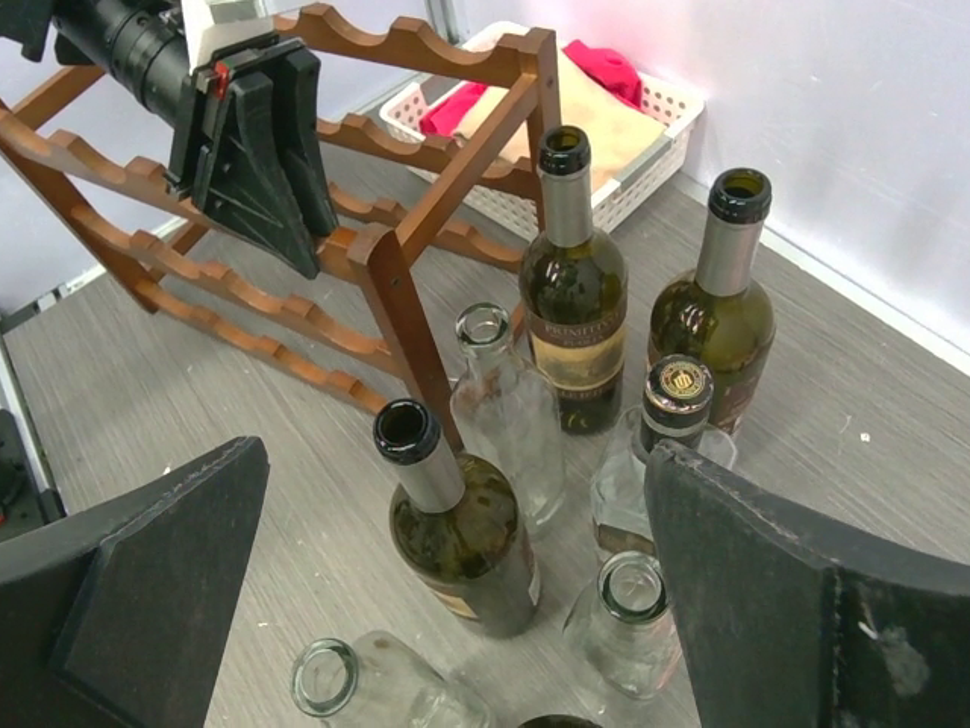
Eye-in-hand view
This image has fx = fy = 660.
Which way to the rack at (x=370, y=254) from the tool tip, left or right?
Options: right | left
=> left
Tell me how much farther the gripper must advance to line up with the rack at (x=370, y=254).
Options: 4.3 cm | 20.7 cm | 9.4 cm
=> 20.7 cm
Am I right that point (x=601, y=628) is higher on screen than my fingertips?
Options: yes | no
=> no
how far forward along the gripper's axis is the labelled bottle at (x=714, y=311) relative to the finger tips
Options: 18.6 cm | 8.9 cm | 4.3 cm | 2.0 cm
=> 18.6 cm
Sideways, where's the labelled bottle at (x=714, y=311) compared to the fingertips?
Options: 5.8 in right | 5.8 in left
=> 5.8 in right
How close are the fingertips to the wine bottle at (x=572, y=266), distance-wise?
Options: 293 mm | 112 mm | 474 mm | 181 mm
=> 293 mm
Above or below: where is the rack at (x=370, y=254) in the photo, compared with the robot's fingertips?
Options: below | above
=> above
